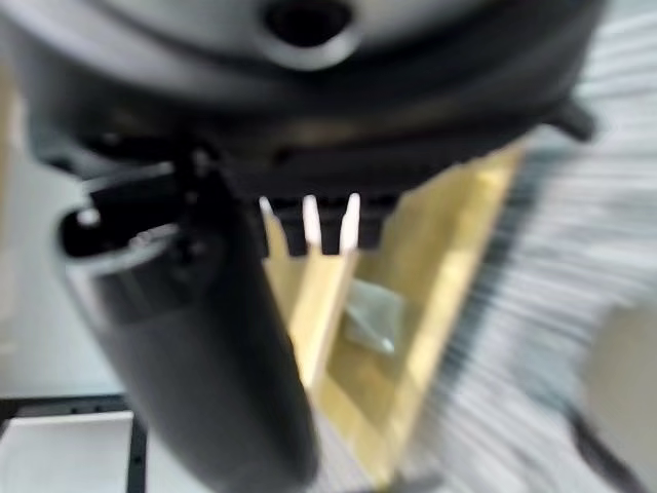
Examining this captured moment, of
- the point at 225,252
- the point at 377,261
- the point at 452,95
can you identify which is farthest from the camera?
the point at 377,261

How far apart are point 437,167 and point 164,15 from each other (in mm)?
50

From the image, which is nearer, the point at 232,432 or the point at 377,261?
the point at 232,432

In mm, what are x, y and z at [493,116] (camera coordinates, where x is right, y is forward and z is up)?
(28, 51, 23)

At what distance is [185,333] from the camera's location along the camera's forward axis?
0.063m

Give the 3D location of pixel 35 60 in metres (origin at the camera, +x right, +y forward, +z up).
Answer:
(-0.039, 0.041, 0.026)

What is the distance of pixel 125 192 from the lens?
0.203 feet

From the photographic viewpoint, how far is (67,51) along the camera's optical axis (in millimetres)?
40

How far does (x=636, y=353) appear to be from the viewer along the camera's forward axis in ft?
1.032

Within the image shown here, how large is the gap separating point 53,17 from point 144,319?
0.047 m

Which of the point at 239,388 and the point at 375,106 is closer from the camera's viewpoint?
the point at 375,106

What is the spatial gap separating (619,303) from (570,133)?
0.984 feet

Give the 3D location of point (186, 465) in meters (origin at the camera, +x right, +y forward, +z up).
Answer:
(-0.036, 0.081, -0.055)

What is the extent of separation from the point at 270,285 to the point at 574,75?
75 mm

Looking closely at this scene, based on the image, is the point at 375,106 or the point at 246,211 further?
the point at 246,211

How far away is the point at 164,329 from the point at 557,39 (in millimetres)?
80

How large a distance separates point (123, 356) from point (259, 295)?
1.18 inches

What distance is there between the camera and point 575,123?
13.7 cm

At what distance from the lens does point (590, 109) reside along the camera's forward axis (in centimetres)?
38.1

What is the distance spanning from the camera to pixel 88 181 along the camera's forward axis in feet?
0.198

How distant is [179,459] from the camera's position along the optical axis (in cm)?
8.0

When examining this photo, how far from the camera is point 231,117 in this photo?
0.158 feet

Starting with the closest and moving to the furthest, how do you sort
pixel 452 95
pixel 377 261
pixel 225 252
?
pixel 452 95 < pixel 225 252 < pixel 377 261
